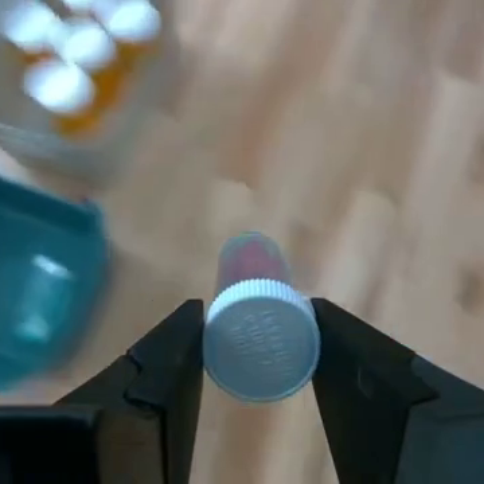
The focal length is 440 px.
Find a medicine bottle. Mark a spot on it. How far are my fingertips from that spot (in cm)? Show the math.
Where the fingertips would meet: at (260, 321), depth ≈ 11.0 cm
Medicine bottle: at (252, 316), depth ≈ 9.2 cm
Forward = object depth - fingertip depth = 9.2 - 11.0 = -1.8 cm
Right of the fingertips ≈ -0.3 cm
Down from the fingertips ≈ -0.4 cm
Distance = √(forward² + right² + down²) = √((-1.8)² + (-0.3)² + (-0.4)²) = 1.9 cm
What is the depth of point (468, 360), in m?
0.328
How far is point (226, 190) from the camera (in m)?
0.385
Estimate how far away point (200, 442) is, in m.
0.323
